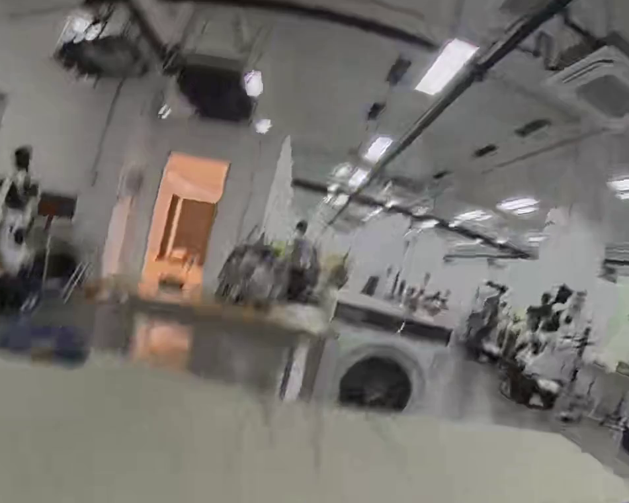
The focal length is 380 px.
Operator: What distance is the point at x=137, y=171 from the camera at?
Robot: 615.5 centimetres
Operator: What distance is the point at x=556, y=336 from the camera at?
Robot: 392.1 centimetres
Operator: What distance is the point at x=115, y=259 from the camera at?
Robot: 589.0 centimetres
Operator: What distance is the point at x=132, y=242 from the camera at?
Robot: 624.3 centimetres
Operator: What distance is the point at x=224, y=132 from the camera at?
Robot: 657.7 centimetres
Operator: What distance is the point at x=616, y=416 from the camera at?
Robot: 382.4 centimetres
